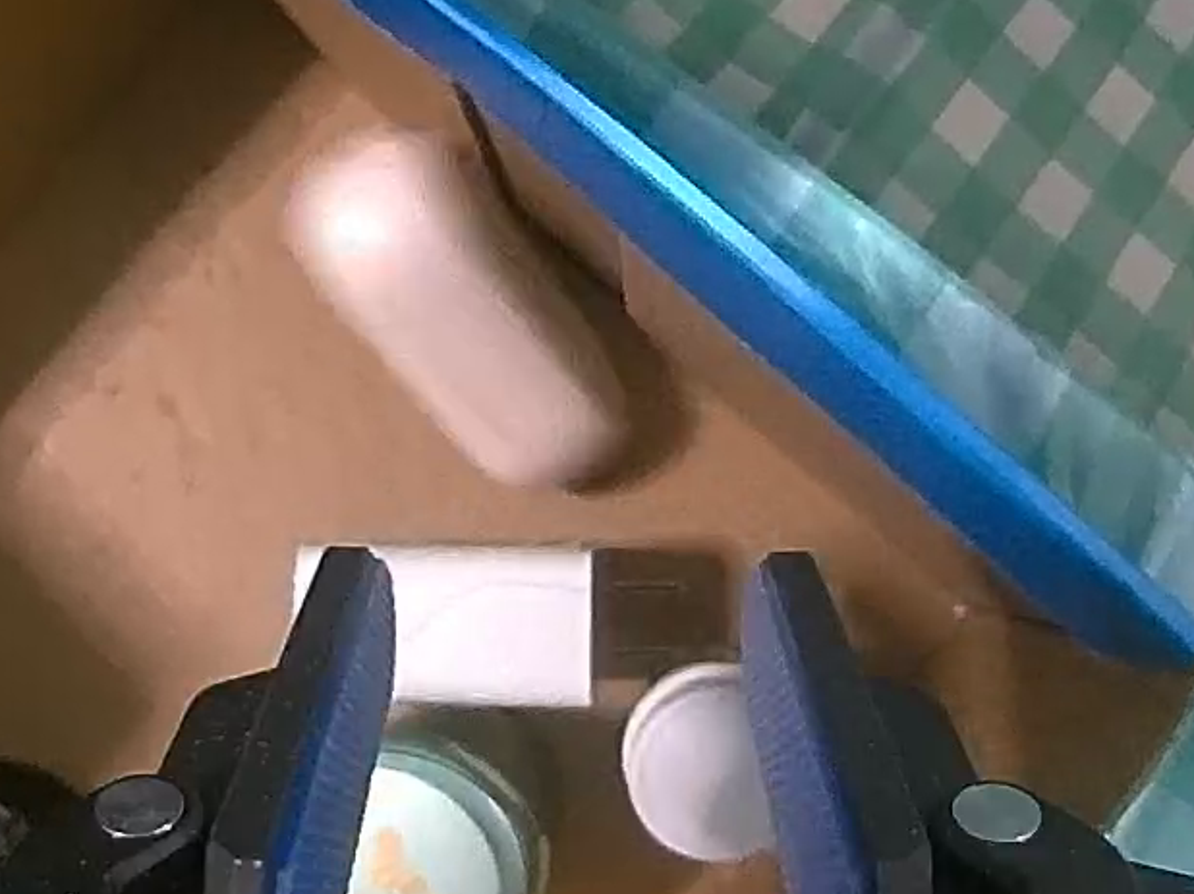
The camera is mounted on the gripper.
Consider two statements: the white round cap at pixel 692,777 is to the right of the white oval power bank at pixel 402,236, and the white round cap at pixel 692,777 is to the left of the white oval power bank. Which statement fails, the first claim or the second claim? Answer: The second claim.
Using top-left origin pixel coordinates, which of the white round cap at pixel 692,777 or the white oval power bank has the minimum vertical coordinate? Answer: The white oval power bank.
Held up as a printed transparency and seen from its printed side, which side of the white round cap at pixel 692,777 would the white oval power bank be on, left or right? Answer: Left.
